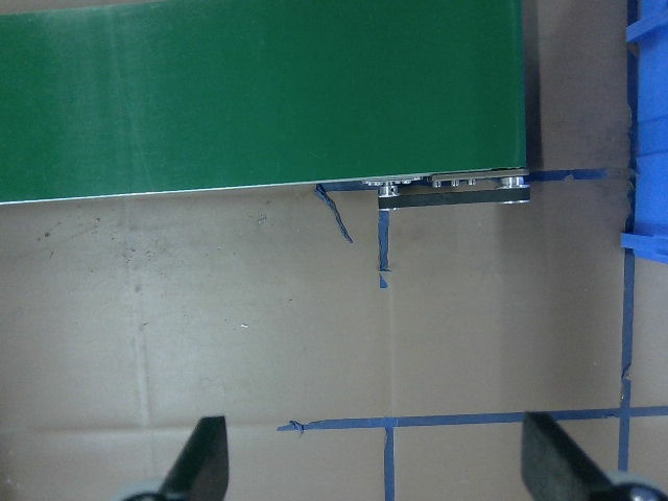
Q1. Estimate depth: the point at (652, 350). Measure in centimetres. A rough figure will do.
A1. 48 cm

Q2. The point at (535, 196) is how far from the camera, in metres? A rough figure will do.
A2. 0.46 m

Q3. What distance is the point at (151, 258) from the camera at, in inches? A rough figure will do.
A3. 19 in

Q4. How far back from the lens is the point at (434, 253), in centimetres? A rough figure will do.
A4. 47 cm

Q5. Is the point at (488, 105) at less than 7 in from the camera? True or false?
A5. false

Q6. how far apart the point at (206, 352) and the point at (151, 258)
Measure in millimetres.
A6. 107 mm

